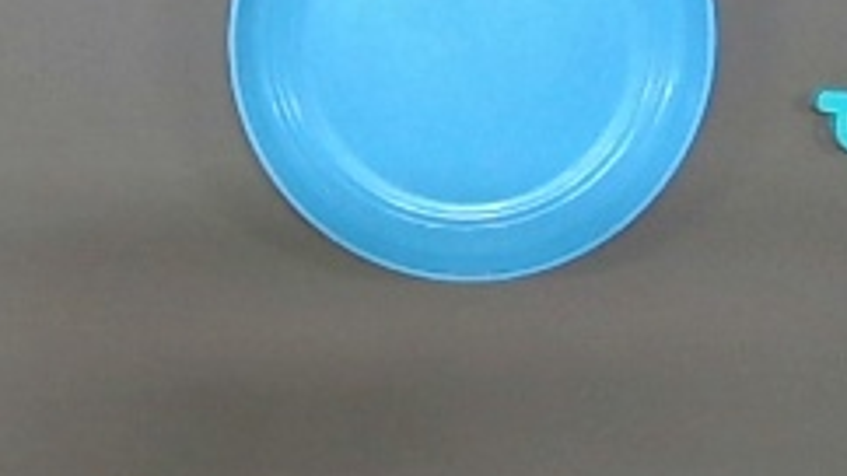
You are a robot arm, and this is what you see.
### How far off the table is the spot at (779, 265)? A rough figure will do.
0 cm

